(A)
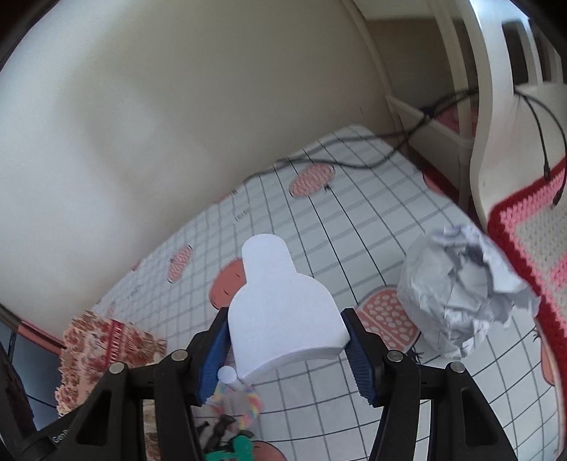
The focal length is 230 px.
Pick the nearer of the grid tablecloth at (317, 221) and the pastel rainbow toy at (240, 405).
The pastel rainbow toy
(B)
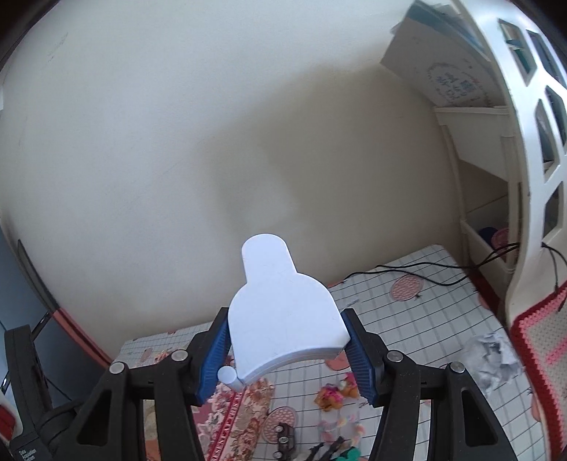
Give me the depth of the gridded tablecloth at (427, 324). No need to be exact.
0.29 meters
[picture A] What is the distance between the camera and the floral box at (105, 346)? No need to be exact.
0.18 meters
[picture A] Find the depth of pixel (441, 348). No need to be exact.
0.09 meters
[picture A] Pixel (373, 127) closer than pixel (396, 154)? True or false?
False
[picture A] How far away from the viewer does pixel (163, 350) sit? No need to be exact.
0.25 meters
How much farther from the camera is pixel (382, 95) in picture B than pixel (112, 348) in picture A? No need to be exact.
0.18 meters
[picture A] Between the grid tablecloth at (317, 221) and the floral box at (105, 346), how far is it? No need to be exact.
0.30 meters
